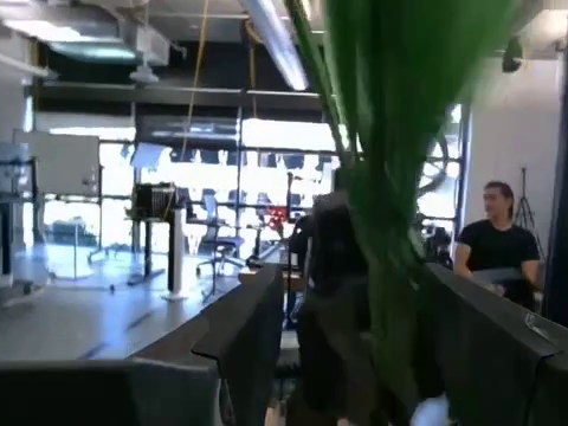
<question>What is the depth value of the spot at (49, 215)?
[A] 7.4 feet
[B] 15.3 feet</question>
<answer>B</answer>
<question>Measure the spot at (136, 73) to the spot at (49, 215), straight line.
[A] 3.2 feet
[B] 6.4 feet</question>
<answer>B</answer>
<question>Is the spot at (45, 146) more than 10 feet from where the picture was taken?
[A] No
[B] Yes</question>
<answer>B</answer>
<question>Taking 20 feet as the threshold, is the spot at (136, 73) beyond it from the camera?
[A] Yes
[B] No</question>
<answer>B</answer>
<question>what is distance of the spot at (124, 37) to the camera
[A] 8.3 feet
[B] 13.7 feet</question>
<answer>B</answer>
<question>How far does the spot at (552, 103) lie from the point of view of this shot?
[A] 13.7 feet
[B] 22.4 feet
[C] 36.5 feet
[D] 8.4 feet</question>
<answer>A</answer>
<question>Compute the norm of the vector from the spot at (228, 108) to the spot at (124, 37).
[A] 2.0 feet
[B] 4.3 feet</question>
<answer>B</answer>
